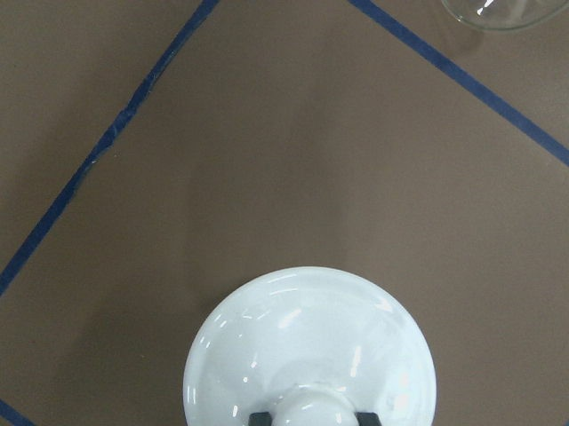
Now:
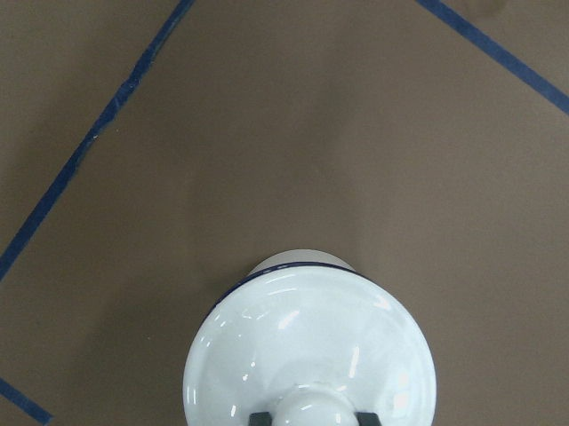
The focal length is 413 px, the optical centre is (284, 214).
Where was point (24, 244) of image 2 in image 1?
[22, 264]
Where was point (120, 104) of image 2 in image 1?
[118, 131]
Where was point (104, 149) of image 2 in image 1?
[102, 173]
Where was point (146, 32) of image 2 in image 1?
[144, 63]
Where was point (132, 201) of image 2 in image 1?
[128, 223]
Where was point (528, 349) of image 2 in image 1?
[506, 366]
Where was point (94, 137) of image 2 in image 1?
[92, 162]
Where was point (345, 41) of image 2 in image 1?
[332, 74]
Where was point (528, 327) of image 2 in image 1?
[506, 345]
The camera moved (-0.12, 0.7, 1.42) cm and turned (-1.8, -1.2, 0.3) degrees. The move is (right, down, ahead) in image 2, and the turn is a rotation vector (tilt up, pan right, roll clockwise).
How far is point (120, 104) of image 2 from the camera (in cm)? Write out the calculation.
Same point in image 1: (118, 131)
Lens distortion: small
Without the rotation = (118, 131) rotated by (1.8, 1.2, -0.3) degrees = (126, 119)
Shift in y = 119 - 104 = 15 px
Pixels from centre = 119 - 214 = -95 px
Depth = (focal length · move down - pixels from centre · move ahead) / shift = (413 · 0.7 - (-95) · 1.42) / 15 = (289.1 - (-134.9)) / 15 = 424 / 15 = 28.3 cm
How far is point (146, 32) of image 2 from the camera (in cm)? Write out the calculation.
Same point in image 1: (144, 63)
Lens distortion: small
Without the rotation = (144, 63) rotated by (1.8, 1.2, -0.3) degrees = (151, 50)
Shift in y = 50 - 32 = 18 px
Pixels from centre = 50 - 214 = -164 px
Depth = (focal length · move down - pixels from centre · move ahead) / shift = (413 · 0.7 - (-164) · 1.42) / 18 = (289.1 - (-232.88)) / 18 = 521.98 / 18 = 29.0 cm
